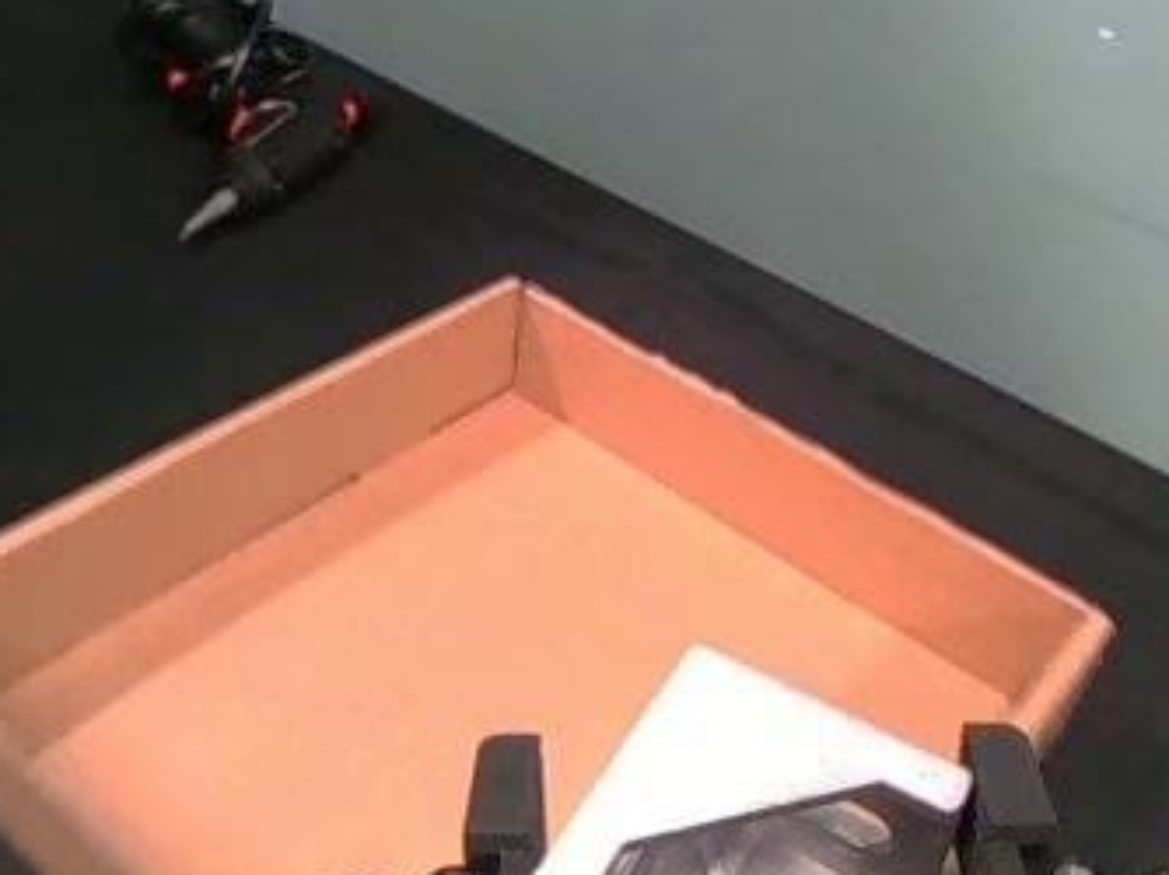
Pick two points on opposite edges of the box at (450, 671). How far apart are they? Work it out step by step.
Real size: about 21.5 cm
Opposite edges: (46, 874), (853, 469)
Size in pixels = sqrt((853 - 46)^2 + (874 - 469)^2) = 903 px
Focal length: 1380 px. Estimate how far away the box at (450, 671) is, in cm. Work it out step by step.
Depth = focal length * real size / size in pixels = 1380 * 21.5 / 903 = 32.9 cm
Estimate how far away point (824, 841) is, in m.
0.155
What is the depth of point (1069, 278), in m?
0.760
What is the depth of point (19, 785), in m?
0.270
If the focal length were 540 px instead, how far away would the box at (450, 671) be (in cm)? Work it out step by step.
Depth = focal length * real size / size in pixels = 540 * 21.5 / 903 = 12.9 cm
